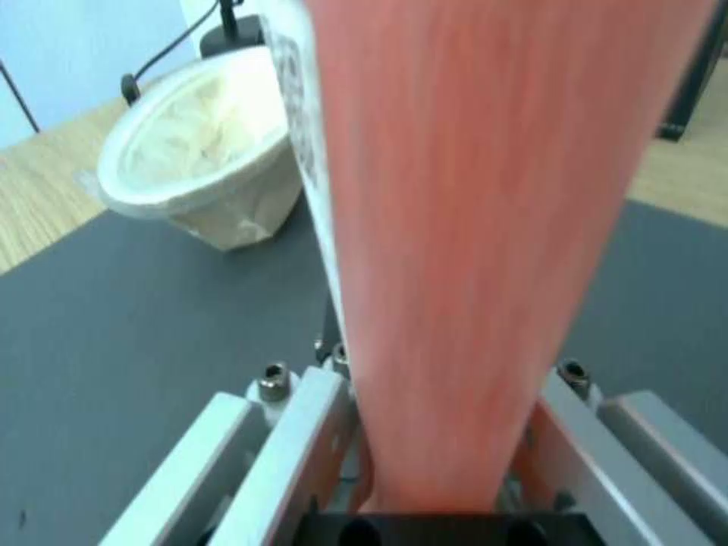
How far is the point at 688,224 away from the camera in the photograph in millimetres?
225

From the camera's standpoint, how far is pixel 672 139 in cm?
28.5

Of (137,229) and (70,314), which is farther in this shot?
(137,229)

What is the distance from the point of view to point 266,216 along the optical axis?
24.4cm

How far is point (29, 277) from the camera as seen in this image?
0.28 metres

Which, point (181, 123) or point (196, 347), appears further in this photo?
point (181, 123)

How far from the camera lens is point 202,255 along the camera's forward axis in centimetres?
27.4

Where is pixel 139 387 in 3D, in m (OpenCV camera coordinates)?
(-0.128, 0.049, 0.207)

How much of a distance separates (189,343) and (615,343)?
0.23 m

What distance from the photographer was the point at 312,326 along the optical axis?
21.8 cm

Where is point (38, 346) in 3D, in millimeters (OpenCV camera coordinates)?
(-214, 36, 239)

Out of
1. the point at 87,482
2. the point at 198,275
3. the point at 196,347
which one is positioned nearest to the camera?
the point at 87,482

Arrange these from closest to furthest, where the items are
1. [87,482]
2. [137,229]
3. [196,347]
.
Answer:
[87,482] < [196,347] < [137,229]

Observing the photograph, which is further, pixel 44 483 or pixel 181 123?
pixel 181 123

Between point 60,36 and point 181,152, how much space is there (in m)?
0.76

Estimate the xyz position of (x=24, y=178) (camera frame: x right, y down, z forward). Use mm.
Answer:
(-387, -80, 415)

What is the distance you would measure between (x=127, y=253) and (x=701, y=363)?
1.202 feet

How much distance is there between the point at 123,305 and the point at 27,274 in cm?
10.9

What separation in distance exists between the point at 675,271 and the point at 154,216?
28.7cm

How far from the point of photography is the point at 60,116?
0.80 m

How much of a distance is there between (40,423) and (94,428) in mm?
35

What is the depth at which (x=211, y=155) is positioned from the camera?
30.2 cm

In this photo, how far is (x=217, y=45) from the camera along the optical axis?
560 mm
